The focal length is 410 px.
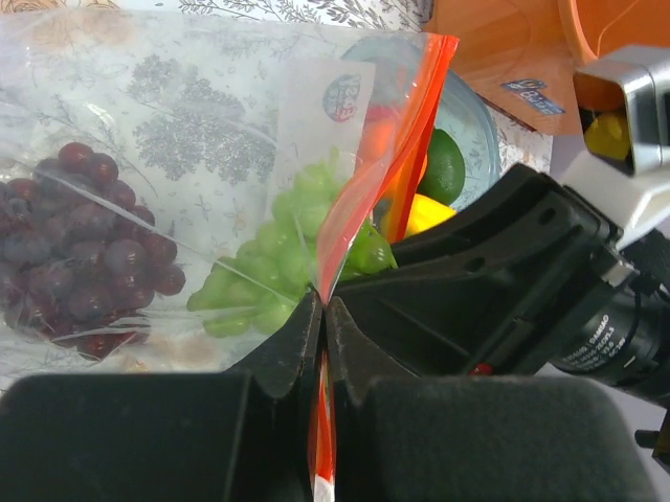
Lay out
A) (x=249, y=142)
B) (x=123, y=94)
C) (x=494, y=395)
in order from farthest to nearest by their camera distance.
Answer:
(x=249, y=142) → (x=123, y=94) → (x=494, y=395)

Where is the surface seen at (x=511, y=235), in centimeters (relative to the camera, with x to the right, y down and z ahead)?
(7.5, -0.8, 16.6)

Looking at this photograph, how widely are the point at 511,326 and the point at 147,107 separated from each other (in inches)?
11.02

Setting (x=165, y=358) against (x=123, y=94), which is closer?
(x=123, y=94)

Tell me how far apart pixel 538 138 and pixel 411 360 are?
2.030ft

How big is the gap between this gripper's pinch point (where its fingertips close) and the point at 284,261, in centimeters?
3.7

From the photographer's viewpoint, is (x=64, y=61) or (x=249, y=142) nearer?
(x=64, y=61)

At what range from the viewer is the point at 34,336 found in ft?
0.850

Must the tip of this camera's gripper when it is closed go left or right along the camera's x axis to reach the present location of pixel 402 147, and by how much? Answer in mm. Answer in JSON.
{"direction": "right", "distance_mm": 34}

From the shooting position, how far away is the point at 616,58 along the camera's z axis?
0.158 meters

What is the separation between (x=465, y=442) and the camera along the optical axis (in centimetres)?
3.0

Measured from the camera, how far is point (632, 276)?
0.147 meters

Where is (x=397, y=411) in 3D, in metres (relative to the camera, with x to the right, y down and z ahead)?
(0.005, 0.012, 0.031)

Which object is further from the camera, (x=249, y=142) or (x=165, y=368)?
(x=249, y=142)

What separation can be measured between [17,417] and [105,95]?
0.306m

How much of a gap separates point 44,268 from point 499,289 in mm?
249

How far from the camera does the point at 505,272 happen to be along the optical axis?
0.547 ft

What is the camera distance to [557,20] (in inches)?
14.03

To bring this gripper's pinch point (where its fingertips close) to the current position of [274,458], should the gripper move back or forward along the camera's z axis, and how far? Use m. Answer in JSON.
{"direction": "back", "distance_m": 0.102}

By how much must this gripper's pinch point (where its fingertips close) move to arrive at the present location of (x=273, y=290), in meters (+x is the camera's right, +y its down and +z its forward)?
(-0.022, -0.002, 0.034)

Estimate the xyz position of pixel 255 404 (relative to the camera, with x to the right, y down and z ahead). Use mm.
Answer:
(-6, 13, 35)

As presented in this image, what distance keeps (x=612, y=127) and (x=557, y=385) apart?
0.175 m

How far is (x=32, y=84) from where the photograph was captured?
255 millimetres

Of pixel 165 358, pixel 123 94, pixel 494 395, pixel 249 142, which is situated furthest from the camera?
pixel 249 142

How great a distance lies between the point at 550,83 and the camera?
44.3cm

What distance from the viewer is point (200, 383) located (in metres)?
0.033
